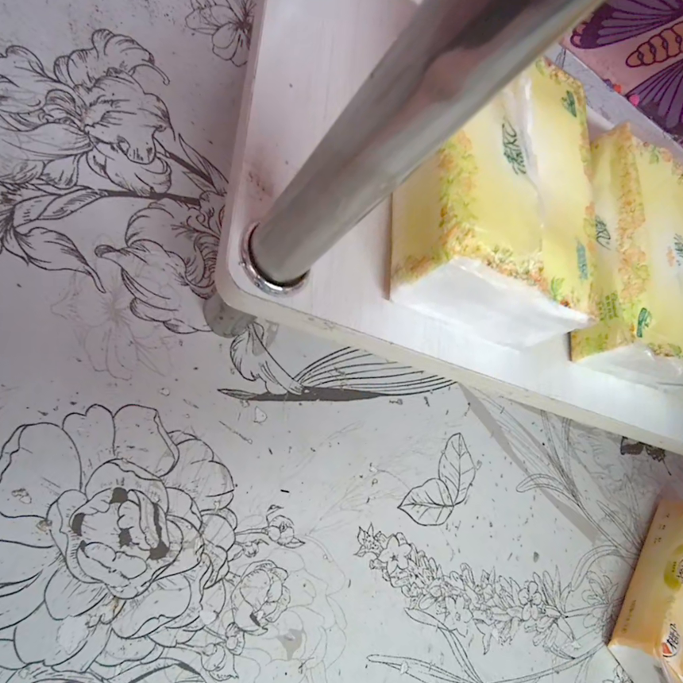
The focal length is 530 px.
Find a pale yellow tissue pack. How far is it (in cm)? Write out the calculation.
Position in the image: (653, 339)
Opposite edges: (650, 382), (674, 157)
Apparent span = √((674 − 650)² + (382 − 157)²) = 226 px
Physical span ≈ 13.1 cm
Distance = focal length × physical span / apparent span = 530 × 13.1 / 226 = 30.7 cm
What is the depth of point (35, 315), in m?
0.227
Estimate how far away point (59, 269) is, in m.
0.235
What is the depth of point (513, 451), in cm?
35.1
